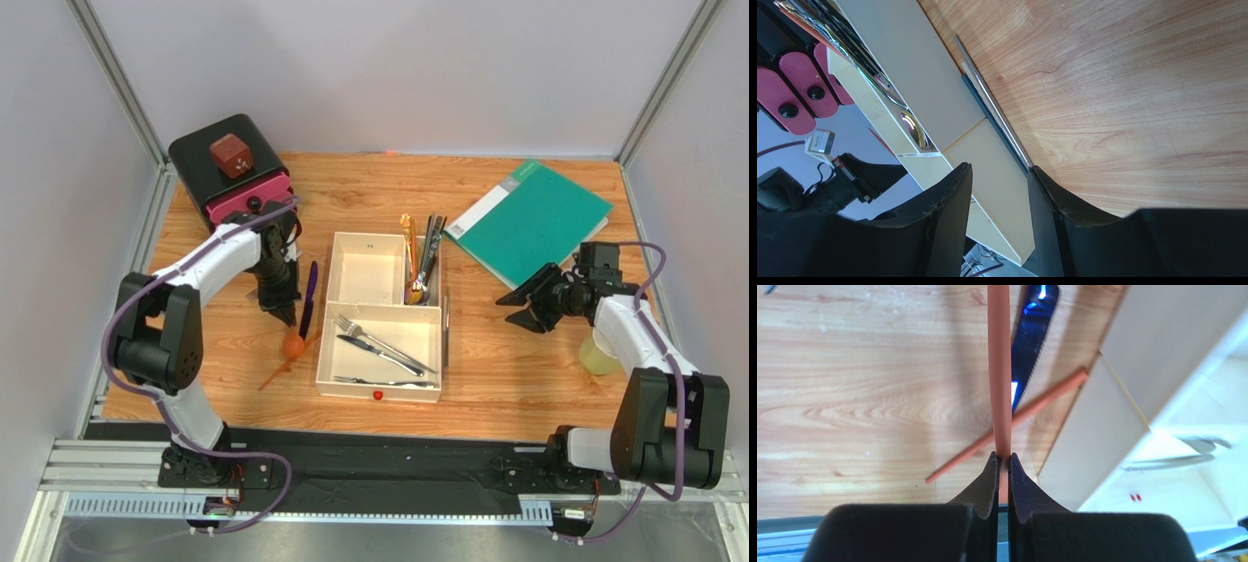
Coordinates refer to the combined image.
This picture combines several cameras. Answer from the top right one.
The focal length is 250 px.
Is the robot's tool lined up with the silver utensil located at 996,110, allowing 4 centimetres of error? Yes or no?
No.
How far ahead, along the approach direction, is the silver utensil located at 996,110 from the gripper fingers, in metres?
Roughly 0.108 metres.
